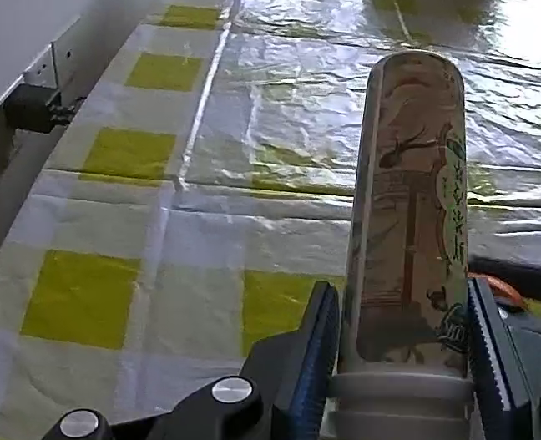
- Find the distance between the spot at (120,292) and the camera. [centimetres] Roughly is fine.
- The camera is 26 cm from the spot at (120,292).
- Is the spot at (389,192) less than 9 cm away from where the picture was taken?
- No
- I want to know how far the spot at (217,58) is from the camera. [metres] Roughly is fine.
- Somewhere near 0.43 m.
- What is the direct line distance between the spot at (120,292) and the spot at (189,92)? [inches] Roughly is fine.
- roughly 7 in
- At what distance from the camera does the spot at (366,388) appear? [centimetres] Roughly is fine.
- 10 cm, roughly.
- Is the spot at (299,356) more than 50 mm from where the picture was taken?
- Yes
